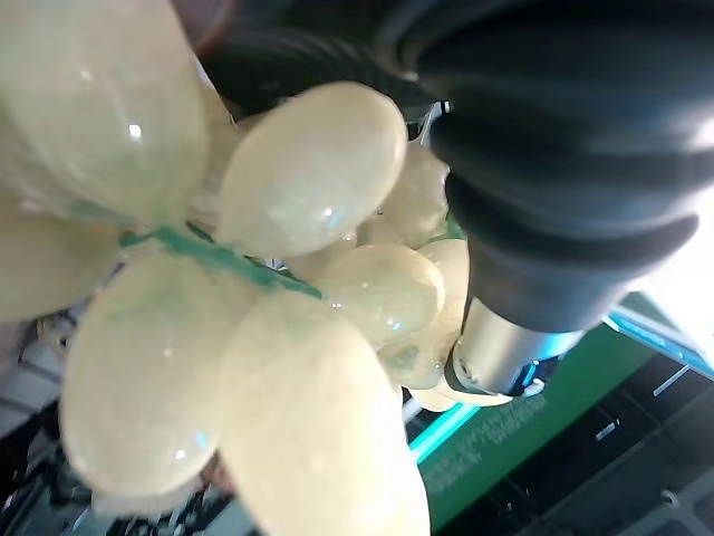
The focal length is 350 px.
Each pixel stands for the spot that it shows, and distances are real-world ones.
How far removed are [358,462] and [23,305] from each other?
0.075m

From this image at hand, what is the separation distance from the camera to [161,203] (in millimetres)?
73

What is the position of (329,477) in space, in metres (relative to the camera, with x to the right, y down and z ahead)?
(-0.006, 0.030, 0.056)

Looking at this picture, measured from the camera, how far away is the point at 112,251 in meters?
0.075

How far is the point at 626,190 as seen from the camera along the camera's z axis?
0.148ft

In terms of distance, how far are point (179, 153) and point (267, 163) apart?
0.77 inches

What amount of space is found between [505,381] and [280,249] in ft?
0.218

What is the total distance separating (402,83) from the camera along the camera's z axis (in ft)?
0.280

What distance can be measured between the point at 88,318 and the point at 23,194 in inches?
1.00

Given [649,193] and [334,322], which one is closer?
[649,193]

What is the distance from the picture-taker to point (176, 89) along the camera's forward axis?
6.0 cm

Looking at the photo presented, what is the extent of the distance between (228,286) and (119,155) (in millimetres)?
31

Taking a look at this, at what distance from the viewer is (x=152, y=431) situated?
0.223 feet

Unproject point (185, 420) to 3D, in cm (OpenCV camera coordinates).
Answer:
(-3.6, 2.6, 7.0)

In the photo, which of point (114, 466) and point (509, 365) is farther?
point (509, 365)

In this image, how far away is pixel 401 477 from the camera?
0.063 metres

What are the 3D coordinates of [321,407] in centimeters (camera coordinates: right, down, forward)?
(-0.8, 2.3, 6.8)

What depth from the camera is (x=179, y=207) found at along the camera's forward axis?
74mm

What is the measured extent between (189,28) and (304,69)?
0.026m

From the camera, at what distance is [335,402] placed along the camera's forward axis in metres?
0.069
